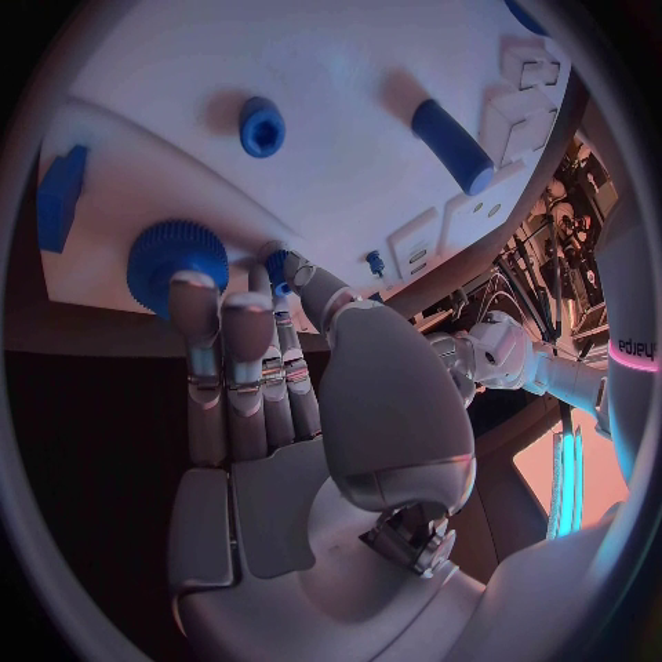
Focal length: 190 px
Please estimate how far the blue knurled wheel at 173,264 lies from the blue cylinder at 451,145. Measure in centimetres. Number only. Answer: 12.7
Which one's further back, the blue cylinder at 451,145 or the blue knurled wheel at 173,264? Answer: blue knurled wheel
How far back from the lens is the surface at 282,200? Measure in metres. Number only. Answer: 0.082
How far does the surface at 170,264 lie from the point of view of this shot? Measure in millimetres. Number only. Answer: 70
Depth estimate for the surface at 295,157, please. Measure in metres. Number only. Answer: 0.068
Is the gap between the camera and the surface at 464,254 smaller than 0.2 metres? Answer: Nope
